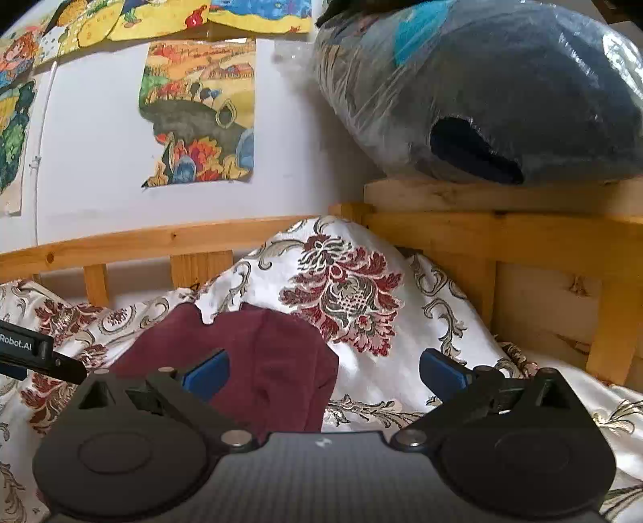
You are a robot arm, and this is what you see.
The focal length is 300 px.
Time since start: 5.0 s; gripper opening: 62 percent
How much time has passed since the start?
5.0 s
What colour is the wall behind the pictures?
The wall is white.
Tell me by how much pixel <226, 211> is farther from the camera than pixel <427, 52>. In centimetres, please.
Approx. 34.8 cm.
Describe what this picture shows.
A black gripper reaches towards a crumpled maroon cloth on white patterned bedding, with a wooden rail, a plastic-wrapped grey bundle and colourful pictures on the wall behind.
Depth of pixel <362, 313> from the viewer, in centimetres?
Approx. 34.2 cm.
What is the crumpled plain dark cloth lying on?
White patterned fabric
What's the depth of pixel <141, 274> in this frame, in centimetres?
Approx. 49.9 cm.
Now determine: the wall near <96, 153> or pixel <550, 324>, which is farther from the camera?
The wall near <96, 153>.
